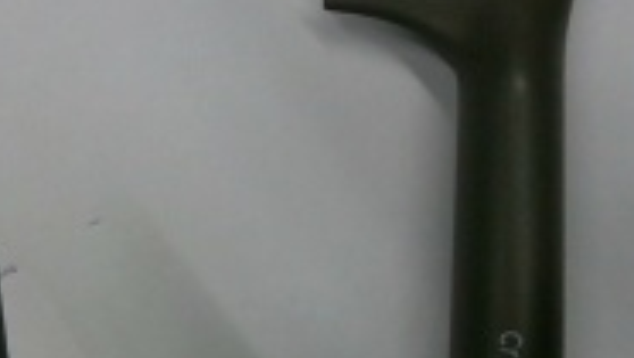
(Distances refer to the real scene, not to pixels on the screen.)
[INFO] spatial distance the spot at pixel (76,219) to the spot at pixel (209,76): 0.037 metres.
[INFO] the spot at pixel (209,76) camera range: 0.145 metres.
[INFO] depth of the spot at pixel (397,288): 0.136 metres.
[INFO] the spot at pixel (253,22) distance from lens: 0.148 metres.
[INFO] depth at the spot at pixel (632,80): 0.147 metres.
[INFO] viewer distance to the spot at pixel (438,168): 0.142 metres.
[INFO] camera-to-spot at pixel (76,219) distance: 0.137 metres.
